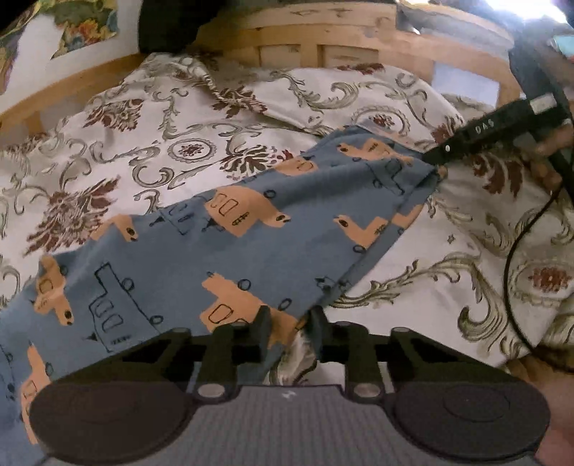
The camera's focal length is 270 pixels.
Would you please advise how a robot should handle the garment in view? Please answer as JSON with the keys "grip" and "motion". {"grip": "pinch a fold or edge of the cloth gently but firmly, without catching the cover underneath", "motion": "lift slowly and keep the fabric spread out so that it doesn't bunch up or snag"}
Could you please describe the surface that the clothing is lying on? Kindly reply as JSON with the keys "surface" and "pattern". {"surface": "what looks like a bed or couch covered with a light cloth", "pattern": "scrolling vines and flowers in brown and reddish tones"}
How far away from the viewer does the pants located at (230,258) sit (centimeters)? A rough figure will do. Its depth is about 20 cm.
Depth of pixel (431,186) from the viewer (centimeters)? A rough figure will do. Maybe 26 cm.
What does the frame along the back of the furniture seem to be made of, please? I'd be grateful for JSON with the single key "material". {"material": "light-coloured wood"}
